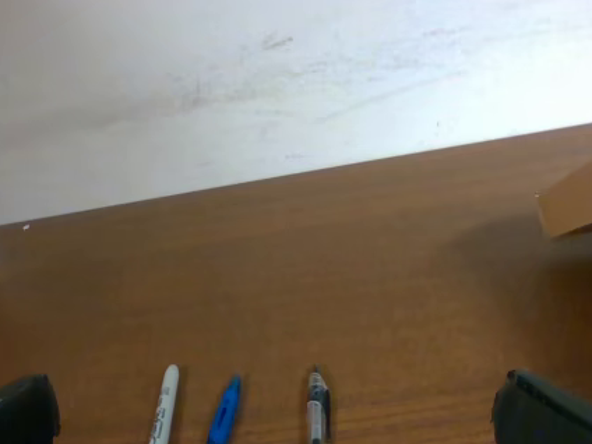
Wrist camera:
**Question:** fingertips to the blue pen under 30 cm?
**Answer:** yes

